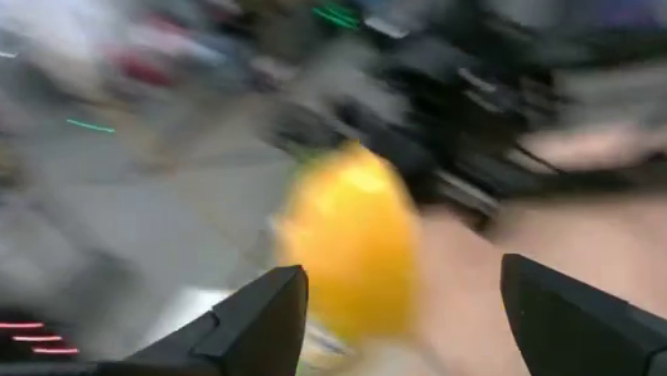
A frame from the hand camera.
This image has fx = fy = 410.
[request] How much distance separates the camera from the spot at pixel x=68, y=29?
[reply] Looks like 4.22 m.
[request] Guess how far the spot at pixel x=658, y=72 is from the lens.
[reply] Roughly 0.74 m from the viewpoint.
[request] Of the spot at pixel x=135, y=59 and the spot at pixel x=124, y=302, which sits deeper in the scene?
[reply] The spot at pixel x=135, y=59 lies farther out.
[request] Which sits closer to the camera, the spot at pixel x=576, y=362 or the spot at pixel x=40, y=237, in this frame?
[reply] The spot at pixel x=576, y=362 is nearer the lens.
